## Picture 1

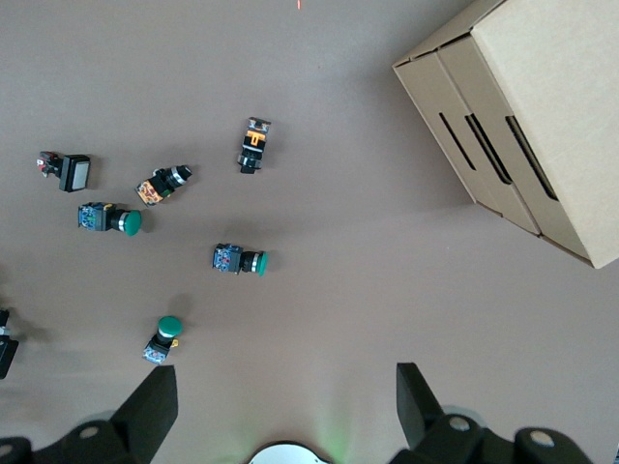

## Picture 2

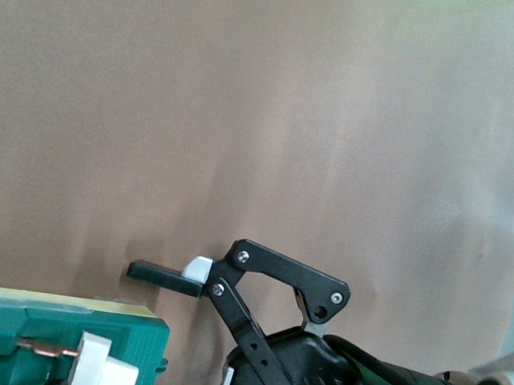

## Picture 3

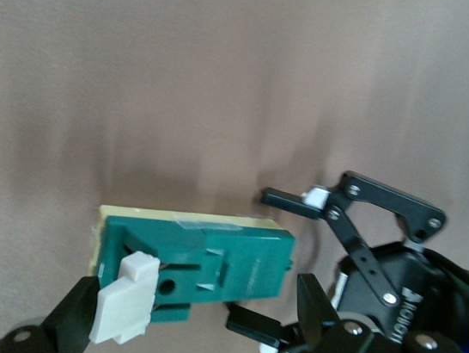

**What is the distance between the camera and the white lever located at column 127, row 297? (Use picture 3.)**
138 mm

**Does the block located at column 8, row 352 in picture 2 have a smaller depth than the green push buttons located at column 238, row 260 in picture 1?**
yes

